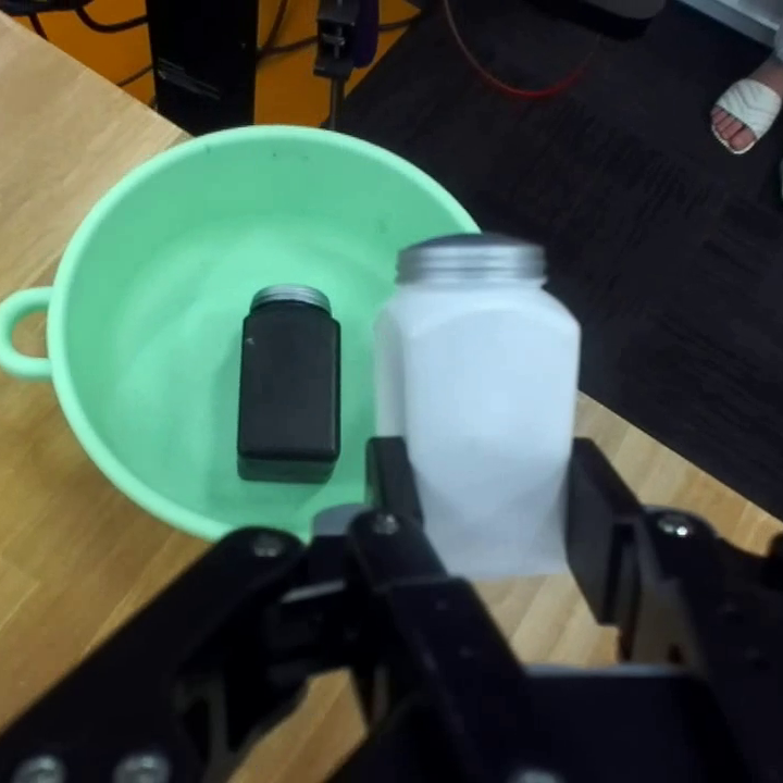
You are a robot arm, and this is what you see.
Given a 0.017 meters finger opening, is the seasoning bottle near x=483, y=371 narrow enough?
Nope.
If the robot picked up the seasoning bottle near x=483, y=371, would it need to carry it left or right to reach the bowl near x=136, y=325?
Left.
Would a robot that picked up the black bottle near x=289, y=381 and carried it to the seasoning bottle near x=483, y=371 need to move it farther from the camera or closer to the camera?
Closer.
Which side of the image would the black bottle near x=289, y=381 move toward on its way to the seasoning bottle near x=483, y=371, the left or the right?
Right.
